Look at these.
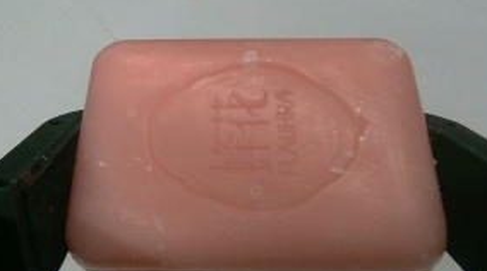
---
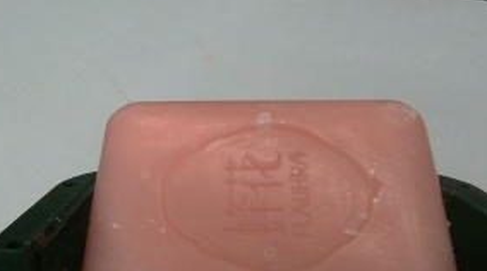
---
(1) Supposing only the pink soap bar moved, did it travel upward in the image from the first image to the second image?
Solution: No
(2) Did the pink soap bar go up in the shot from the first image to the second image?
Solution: No
